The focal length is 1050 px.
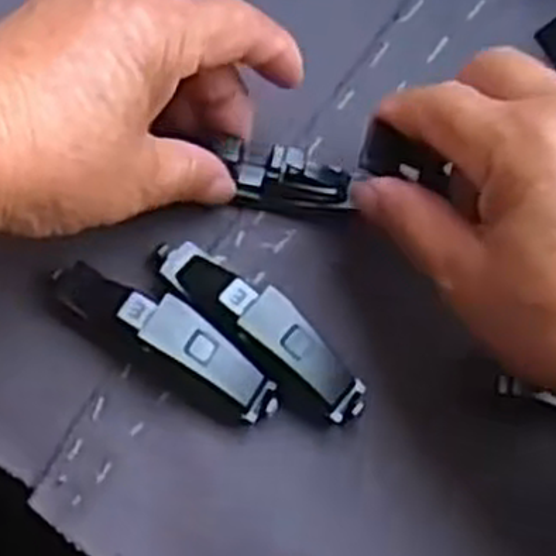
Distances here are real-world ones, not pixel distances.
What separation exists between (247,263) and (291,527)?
0.087 m

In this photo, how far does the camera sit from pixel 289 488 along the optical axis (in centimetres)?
33.3

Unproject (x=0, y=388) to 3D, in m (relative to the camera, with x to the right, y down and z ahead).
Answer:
(-0.090, 0.036, 0.338)

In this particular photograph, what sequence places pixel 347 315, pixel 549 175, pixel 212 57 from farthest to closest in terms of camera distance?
pixel 347 315 > pixel 212 57 > pixel 549 175

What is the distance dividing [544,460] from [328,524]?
0.236 ft

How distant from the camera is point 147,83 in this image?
0.960 ft

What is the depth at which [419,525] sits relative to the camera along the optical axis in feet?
1.088

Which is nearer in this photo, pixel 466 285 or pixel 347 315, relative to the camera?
pixel 466 285

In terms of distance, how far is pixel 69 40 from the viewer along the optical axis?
0.284 meters

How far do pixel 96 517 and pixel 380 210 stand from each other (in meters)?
0.131

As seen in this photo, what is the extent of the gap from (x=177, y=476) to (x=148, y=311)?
0.053 m

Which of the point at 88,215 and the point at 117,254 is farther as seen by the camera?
the point at 117,254

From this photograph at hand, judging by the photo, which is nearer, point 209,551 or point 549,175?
point 549,175

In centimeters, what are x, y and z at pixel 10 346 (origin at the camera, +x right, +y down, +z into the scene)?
(-8.7, 2.2, 33.9)

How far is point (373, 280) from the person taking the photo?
361 mm

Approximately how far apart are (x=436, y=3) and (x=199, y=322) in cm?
16.9

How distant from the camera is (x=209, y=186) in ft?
1.126

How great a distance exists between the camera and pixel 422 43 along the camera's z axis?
399 millimetres

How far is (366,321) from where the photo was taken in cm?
35.5

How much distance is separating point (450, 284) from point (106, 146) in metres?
0.107

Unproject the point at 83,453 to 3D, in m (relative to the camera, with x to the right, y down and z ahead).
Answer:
(-0.062, 0.056, 0.333)

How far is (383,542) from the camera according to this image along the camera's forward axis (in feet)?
1.085

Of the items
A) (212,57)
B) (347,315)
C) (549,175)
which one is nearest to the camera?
(549,175)
